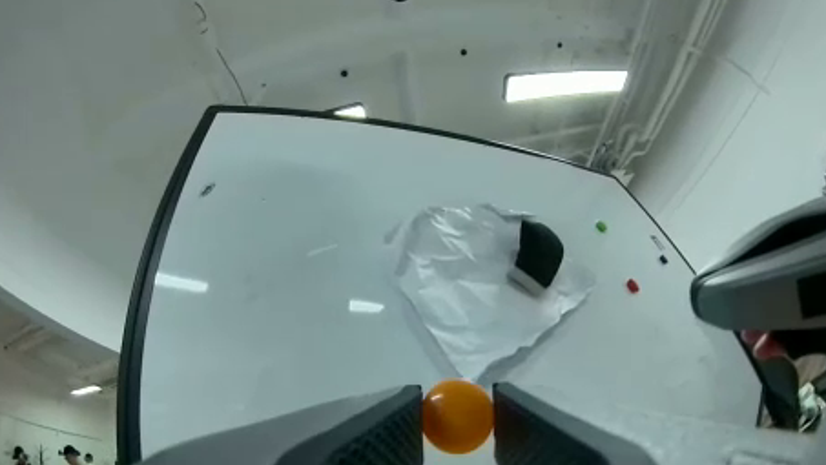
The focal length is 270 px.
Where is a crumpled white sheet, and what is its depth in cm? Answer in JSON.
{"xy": [458, 283], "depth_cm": 30.2}
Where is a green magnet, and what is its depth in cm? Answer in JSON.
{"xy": [602, 227], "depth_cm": 57.1}
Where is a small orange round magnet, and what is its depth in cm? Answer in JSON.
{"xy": [458, 420], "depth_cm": 10.1}
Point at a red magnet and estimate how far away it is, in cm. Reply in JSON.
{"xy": [633, 287], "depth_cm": 46.2}
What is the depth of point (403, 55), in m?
2.065
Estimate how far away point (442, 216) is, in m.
0.357
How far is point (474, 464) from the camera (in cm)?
19.1
